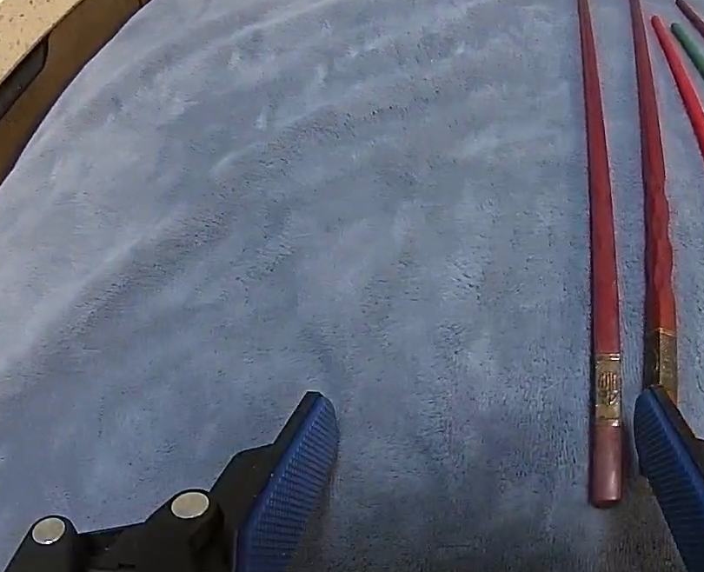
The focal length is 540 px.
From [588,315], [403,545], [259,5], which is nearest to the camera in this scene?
[403,545]

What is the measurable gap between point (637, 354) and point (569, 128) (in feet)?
0.29

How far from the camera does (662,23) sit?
0.665 ft

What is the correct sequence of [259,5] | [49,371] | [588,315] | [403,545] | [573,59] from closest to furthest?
[403,545]
[588,315]
[49,371]
[573,59]
[259,5]

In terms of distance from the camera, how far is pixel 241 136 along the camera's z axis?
0.652ft

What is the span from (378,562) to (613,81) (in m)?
0.19

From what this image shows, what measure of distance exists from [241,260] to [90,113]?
13.6cm

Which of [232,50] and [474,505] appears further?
[232,50]

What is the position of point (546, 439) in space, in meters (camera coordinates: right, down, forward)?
(0.047, 0.039, 0.124)

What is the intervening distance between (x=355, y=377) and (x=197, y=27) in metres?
0.21

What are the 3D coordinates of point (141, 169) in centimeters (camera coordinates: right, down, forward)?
(-8.7, -4.4, 20.1)

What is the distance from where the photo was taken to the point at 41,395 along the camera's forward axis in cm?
15.6

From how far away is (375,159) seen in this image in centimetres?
18.0

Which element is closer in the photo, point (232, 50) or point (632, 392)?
point (632, 392)

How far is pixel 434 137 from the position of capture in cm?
18.2

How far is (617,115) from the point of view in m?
0.18

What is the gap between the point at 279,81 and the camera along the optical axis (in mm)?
214

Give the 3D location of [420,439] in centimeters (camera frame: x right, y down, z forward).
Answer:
(1.6, 3.9, 13.0)

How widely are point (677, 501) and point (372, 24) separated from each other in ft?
0.74

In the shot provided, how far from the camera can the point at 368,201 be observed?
0.17 m

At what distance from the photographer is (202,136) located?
0.668 feet

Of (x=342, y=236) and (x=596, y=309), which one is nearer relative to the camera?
(x=596, y=309)

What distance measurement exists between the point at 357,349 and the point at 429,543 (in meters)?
0.06
